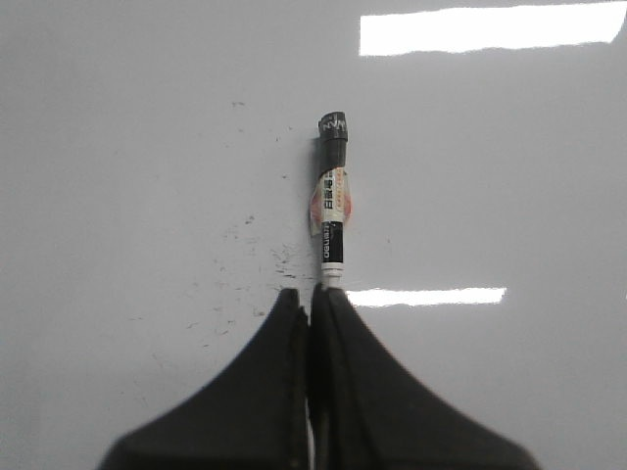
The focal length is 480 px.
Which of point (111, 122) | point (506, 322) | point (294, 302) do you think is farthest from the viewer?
point (111, 122)

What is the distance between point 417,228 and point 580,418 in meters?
0.162

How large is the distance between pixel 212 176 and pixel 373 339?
280 mm

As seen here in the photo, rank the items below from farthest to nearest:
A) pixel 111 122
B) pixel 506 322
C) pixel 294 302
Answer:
pixel 111 122
pixel 506 322
pixel 294 302

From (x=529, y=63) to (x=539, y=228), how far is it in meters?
0.131

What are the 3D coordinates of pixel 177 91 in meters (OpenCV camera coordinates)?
(-0.105, -0.094, 0.371)

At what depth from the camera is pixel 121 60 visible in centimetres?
37.6

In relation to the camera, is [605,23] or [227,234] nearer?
[227,234]

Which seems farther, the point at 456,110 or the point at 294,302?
the point at 456,110

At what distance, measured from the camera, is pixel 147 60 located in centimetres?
37.6

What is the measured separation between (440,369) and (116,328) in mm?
223

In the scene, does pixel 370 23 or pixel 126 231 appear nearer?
pixel 126 231

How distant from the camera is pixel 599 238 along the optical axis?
347mm

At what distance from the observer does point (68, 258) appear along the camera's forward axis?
1.125ft

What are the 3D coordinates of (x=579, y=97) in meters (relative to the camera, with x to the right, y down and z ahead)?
(0.203, -0.089, 0.370)

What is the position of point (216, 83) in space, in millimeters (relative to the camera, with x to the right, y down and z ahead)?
(-76, -100, 372)

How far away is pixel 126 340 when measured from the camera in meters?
0.330

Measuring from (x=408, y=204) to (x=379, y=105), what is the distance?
0.080 metres

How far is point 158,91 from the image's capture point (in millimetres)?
371

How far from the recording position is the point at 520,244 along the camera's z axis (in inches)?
13.61

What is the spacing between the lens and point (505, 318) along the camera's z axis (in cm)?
33.4

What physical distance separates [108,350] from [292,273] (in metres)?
0.135

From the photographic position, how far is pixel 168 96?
0.370 metres
